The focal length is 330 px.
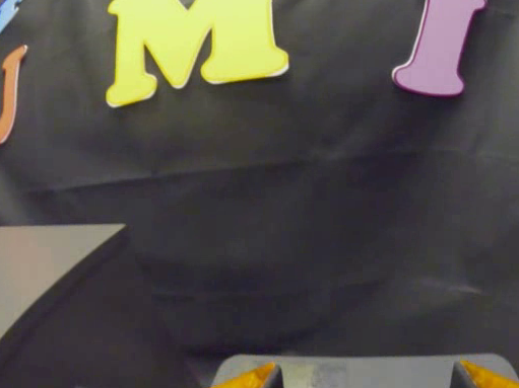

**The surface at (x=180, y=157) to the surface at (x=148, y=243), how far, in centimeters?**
23.8

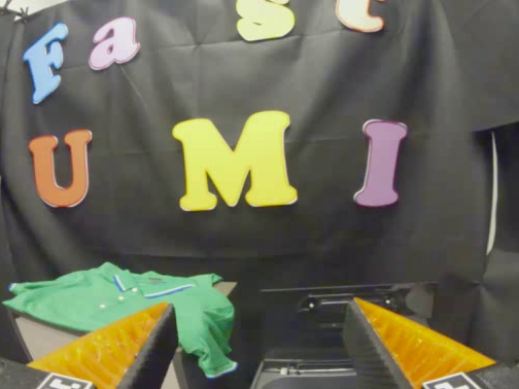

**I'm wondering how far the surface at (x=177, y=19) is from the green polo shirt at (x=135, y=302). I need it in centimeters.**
98.1

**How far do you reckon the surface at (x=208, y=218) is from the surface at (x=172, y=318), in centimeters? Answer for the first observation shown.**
34.8

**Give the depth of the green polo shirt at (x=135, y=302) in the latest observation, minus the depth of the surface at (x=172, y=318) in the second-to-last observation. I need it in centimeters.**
-23.0

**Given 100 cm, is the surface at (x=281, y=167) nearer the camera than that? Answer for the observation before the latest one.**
Yes.

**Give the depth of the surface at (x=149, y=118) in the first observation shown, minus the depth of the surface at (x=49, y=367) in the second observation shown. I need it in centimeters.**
51.5

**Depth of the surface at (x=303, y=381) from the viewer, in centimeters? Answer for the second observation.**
58.2

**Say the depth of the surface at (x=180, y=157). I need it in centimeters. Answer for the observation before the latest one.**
61.2

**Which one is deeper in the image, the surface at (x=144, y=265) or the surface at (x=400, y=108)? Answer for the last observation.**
surface at (x=144, y=265)

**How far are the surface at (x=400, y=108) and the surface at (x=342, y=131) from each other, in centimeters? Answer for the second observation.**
19.8

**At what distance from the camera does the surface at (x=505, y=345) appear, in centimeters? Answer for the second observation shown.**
63.3

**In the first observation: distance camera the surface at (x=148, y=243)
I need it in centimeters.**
70.3

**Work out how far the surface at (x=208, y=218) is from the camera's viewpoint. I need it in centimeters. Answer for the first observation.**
65.0

